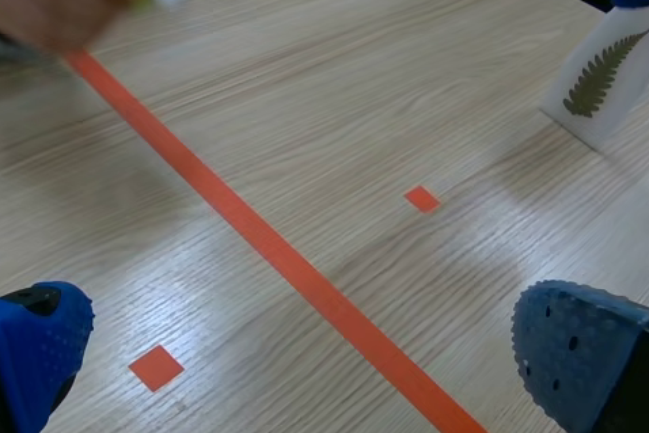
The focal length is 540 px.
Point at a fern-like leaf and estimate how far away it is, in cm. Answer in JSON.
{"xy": [587, 95], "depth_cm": 41.1}
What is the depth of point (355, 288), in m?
0.313
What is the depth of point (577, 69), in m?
0.406
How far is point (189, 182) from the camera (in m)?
0.347
